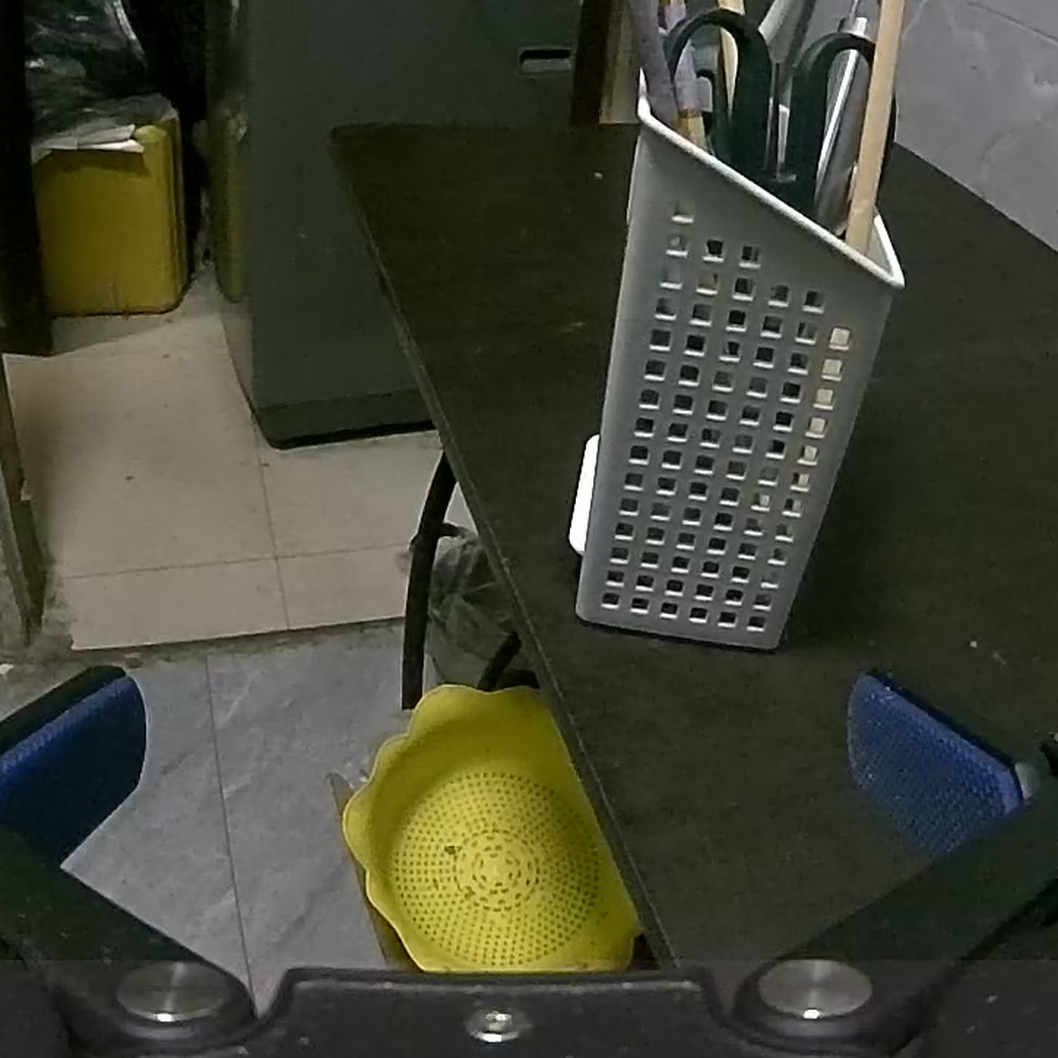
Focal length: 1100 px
- Quick one: is the white perforated holder located at [747, 325] under 0.2 meters wide? Answer yes or no.
- Yes.
- Guess how far the white perforated holder located at [747, 325] is from the lens. [m]
- Approx. 0.295 meters.
